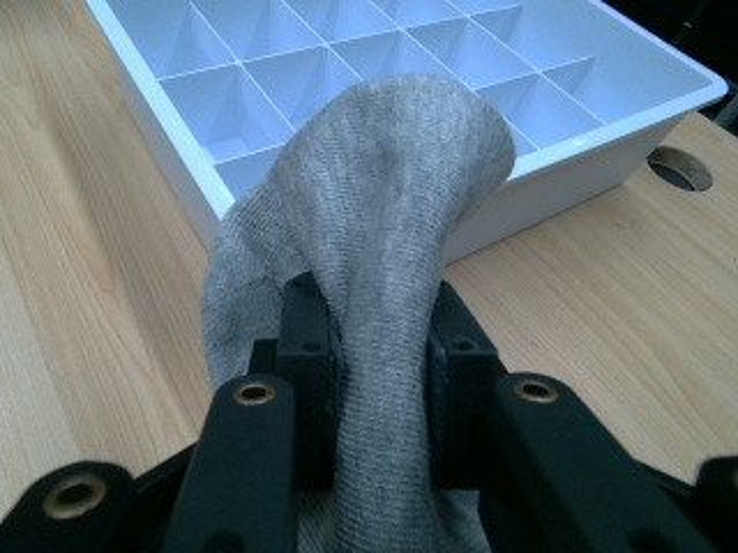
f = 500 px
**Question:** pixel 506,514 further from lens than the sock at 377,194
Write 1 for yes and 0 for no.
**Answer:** 0

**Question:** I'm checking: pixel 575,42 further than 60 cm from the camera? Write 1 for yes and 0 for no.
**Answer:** 0

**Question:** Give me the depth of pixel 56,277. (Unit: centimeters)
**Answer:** 24.1 cm

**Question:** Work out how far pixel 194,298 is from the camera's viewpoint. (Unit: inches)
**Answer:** 9.9 in

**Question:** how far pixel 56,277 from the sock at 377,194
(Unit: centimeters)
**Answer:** 22.0 cm

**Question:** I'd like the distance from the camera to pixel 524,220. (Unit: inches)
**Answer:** 12.1 in

